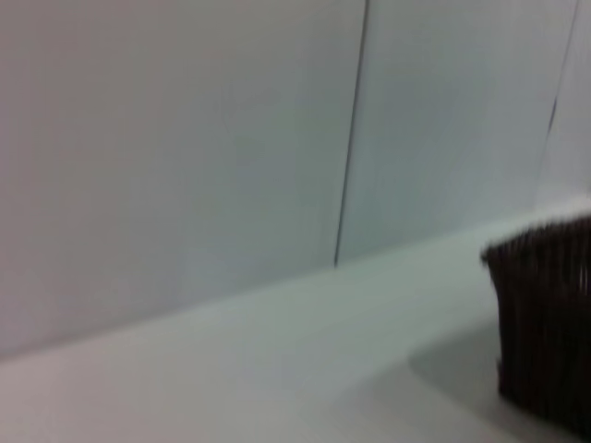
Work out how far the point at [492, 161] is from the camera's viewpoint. 69.2 cm
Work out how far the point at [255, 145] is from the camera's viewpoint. 46.1 cm
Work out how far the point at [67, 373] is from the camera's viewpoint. 39.2 cm
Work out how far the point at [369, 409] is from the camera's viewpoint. 38.2 cm
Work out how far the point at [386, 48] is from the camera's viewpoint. 50.8 cm
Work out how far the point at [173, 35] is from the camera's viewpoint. 38.0 cm
